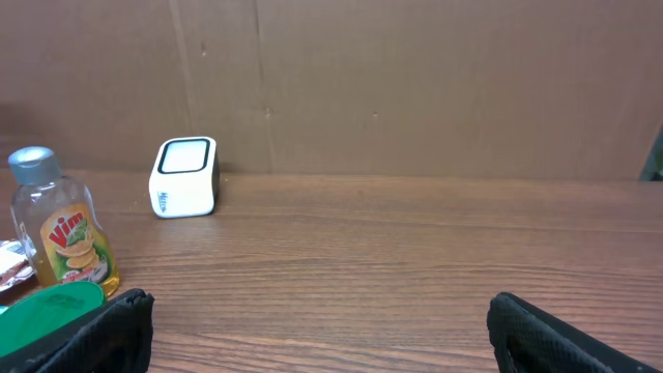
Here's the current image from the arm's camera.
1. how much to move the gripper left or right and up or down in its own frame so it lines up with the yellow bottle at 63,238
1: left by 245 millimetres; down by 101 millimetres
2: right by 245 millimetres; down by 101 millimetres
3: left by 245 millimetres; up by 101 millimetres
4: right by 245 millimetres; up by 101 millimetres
1
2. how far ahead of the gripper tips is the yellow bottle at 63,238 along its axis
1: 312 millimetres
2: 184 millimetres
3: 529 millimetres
2
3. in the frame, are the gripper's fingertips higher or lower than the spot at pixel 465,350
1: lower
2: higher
2
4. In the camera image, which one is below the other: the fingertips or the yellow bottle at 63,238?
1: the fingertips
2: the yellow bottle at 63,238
1
